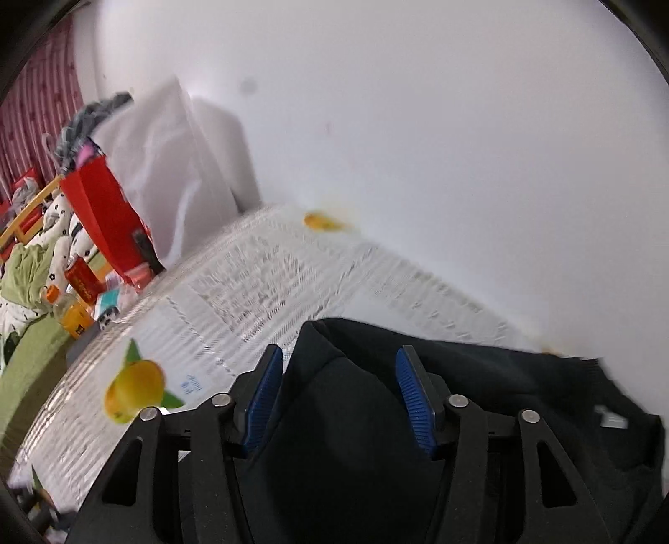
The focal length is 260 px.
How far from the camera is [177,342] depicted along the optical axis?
17.1 centimetres

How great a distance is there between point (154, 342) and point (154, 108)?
308 millimetres

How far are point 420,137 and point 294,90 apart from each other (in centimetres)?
15.2

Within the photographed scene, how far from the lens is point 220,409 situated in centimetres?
7.0

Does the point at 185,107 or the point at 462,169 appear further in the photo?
the point at 185,107

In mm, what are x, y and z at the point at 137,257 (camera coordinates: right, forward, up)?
(-434, 434, 58)

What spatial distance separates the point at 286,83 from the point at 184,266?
0.225m

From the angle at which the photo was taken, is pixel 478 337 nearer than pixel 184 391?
No

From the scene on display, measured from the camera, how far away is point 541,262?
16.6 centimetres

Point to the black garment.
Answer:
(523, 398)

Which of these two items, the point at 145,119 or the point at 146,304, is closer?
the point at 146,304

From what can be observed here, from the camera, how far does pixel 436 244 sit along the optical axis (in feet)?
0.760

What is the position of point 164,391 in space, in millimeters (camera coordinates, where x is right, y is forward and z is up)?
(-126, 146, -76)

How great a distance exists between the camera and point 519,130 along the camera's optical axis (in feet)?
0.401

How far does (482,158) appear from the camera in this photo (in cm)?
15.6

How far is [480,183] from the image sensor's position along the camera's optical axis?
0.170 m

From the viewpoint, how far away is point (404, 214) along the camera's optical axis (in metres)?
0.240
